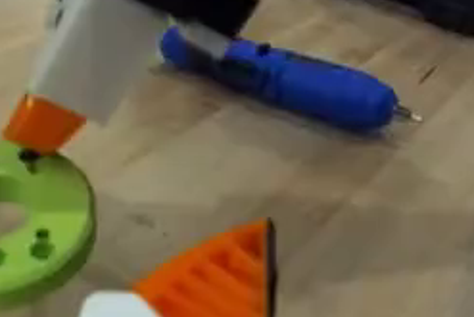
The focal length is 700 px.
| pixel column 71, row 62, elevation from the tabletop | 15.6 centimeters. |
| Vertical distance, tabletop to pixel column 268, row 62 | 3.6 centimeters. |
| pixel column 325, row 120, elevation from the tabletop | 0.0 centimeters. |
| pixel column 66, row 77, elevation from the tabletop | 15.0 centimeters. |
